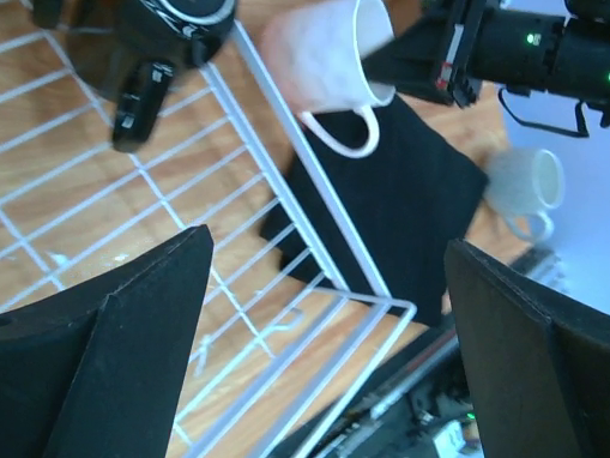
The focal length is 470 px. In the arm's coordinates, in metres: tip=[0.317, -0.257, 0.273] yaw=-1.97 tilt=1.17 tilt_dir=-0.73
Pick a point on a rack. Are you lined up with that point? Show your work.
Rack: pixel (324, 255)
Where the gripper would land if it went straight down: (116, 253)
Gap right in the picture ≈ 0.157 m
Gap up in the picture ≈ 0.004 m
Picture right, in the arm's axes = (cos(yaw), sin(yaw)) = (cos(-1.97), sin(-1.97)) = (-0.389, -0.921)
Picture up, in the arm's axes = (-sin(yaw), cos(yaw)) = (0.921, -0.389)
Move = gap right * picture right + gap up * picture up = 0.157 * (-0.389, -0.921) + 0.004 * (0.921, -0.389) = (-0.057, -0.146) m
Goal = tip + move = (0.317, -0.257) + (-0.057, -0.146) = (0.260, -0.403) m
Length of the move = sqrt((-0.057)^2 + (-0.146)^2) = 0.157 m
Lined up (within 0.02 m)? 0.157 >= 0.02, so no
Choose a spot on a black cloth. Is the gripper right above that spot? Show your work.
Black cloth: pixel (405, 193)
Where the gripper would land if it went straight down: (116, 253)
Gap right in the picture ≈ 0.289 m
Gap up in the picture ≈ 0.079 m
Picture right, in the arm's axes = (cos(yaw), sin(yaw)) = (cos(-1.97), sin(-1.97)) = (-0.389, -0.921)
Picture up, in the arm's axes = (-sin(yaw), cos(yaw)) = (0.921, -0.389)
Move = gap right * picture right + gap up * picture up = 0.289 * (-0.389, -0.921) + 0.079 * (0.921, -0.389) = (-0.040, -0.297) m
Goal = tip + move = (0.317, -0.257) + (-0.040, -0.297) = (0.277, -0.554) m
Length of the move = sqrt((-0.040)^2 + (-0.297)^2) = 0.300 m
Lined up (within 0.02 m)? 0.300 >= 0.02, so no
